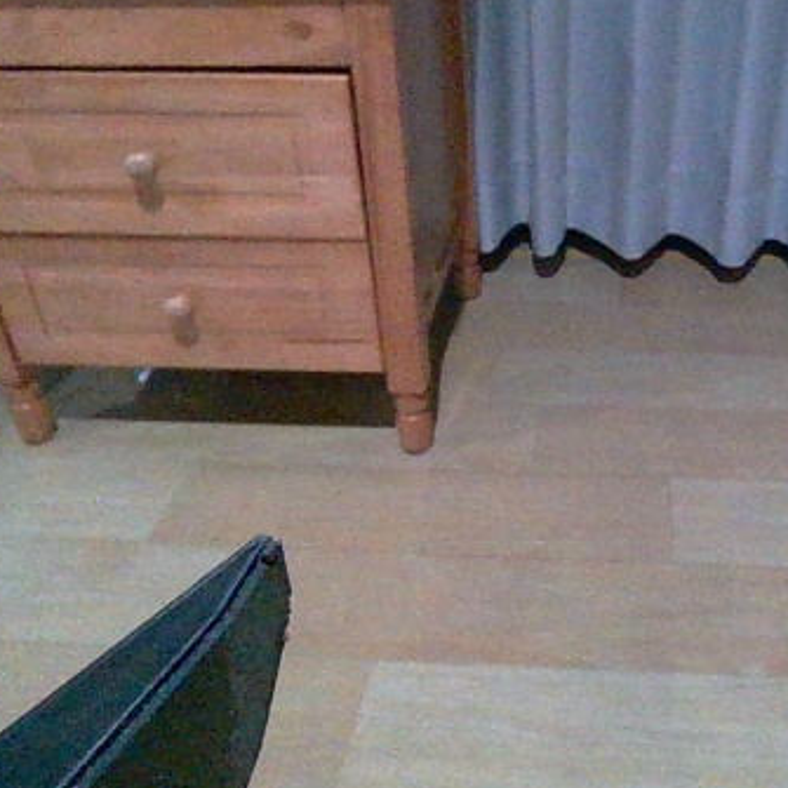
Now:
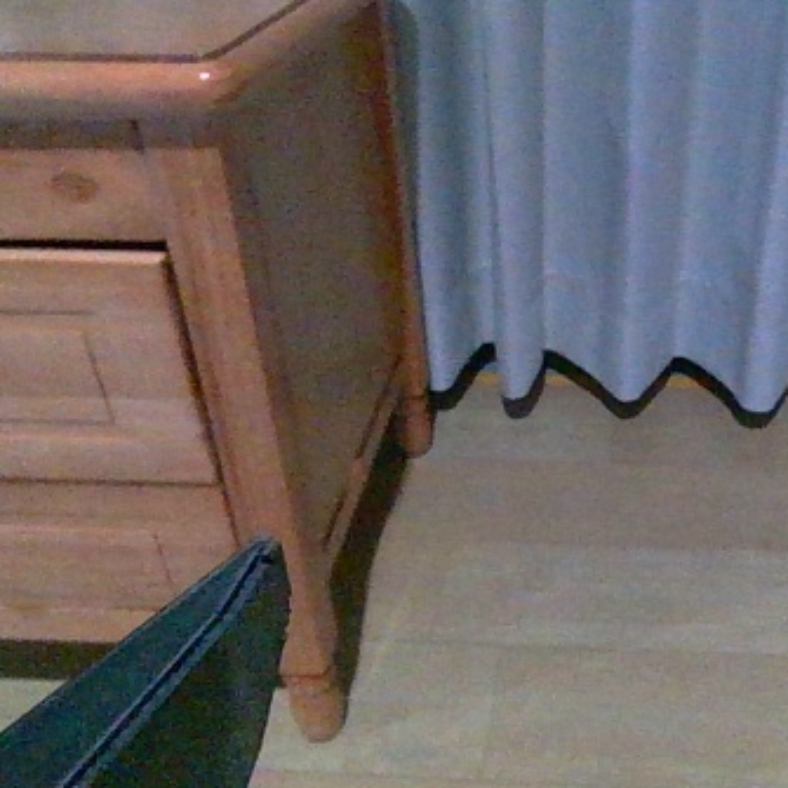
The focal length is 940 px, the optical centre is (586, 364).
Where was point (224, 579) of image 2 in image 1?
on the gripper
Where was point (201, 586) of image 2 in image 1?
on the gripper
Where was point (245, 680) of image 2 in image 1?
on the gripper
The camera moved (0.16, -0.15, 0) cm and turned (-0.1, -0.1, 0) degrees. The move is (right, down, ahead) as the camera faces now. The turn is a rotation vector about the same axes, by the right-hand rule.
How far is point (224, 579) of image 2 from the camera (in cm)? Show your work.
Same point in image 1: it moves with the camera, so can't triangulate
Depth ≈ 9.1 cm
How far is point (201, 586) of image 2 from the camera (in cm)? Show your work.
Same point in image 1: it moves with the camera, so can't triangulate
Depth ≈ 9.0 cm
